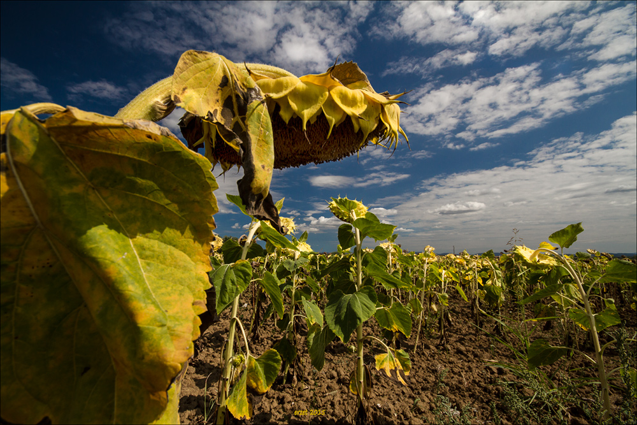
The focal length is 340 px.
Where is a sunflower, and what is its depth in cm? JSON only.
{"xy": [309, 117], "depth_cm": 28.5}
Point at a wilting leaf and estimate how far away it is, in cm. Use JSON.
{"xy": [232, 122], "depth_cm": 23.9}
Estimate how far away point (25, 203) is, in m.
0.16
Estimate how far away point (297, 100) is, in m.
0.28
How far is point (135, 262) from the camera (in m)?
0.18
